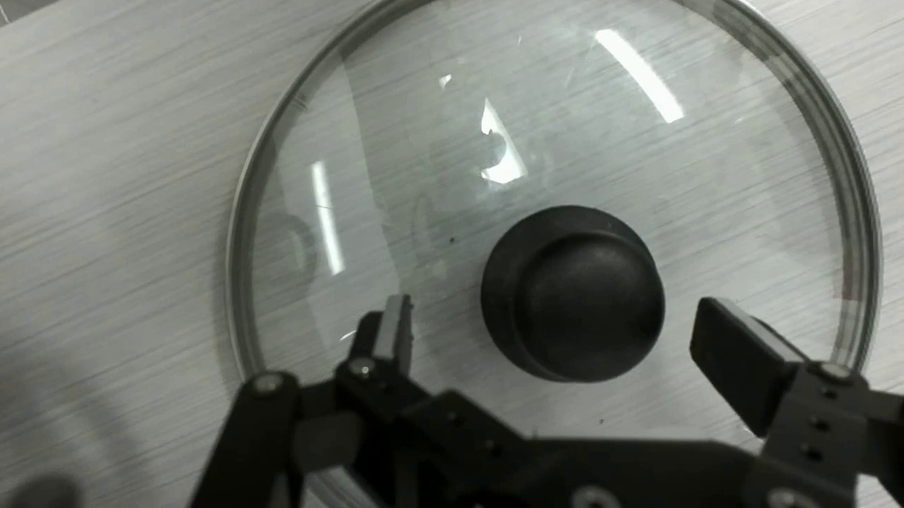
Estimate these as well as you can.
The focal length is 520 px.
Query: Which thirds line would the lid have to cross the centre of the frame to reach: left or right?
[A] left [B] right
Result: [A] left
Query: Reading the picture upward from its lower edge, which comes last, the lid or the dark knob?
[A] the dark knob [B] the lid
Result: [B] the lid
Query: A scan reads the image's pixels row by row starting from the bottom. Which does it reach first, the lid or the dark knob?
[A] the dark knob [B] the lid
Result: [A] the dark knob
